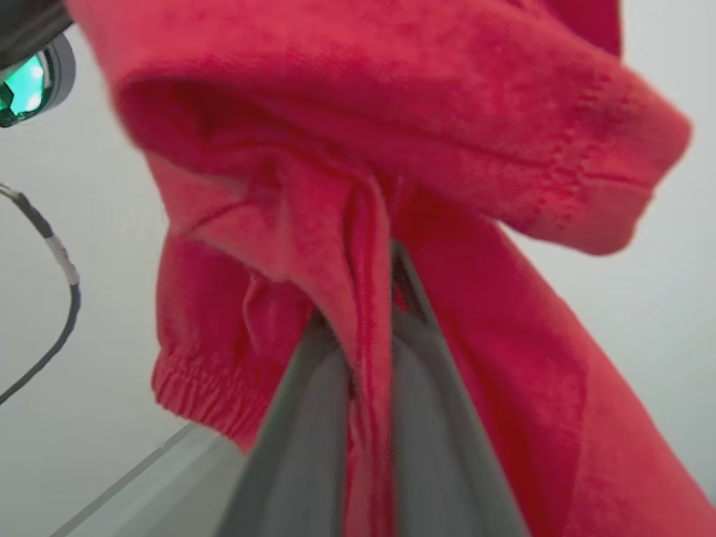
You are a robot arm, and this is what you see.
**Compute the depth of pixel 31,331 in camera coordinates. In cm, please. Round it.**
It's 60 cm away.

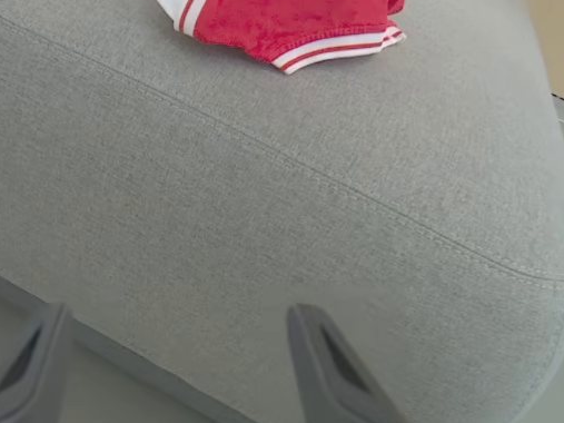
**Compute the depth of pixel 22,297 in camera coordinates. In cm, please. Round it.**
It's 47 cm away.

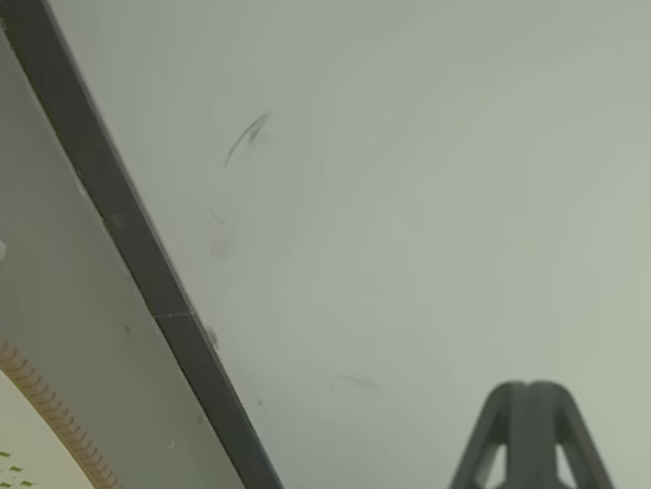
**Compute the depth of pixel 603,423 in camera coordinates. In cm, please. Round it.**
It's 63 cm away.

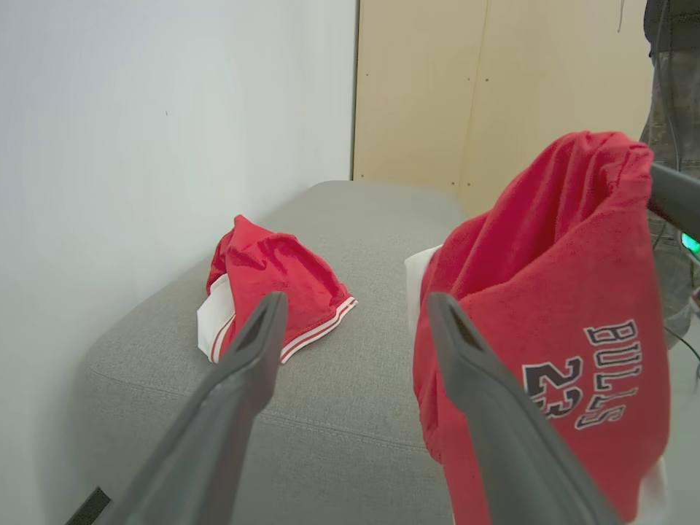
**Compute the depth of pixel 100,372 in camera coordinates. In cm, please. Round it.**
It's 44 cm away.

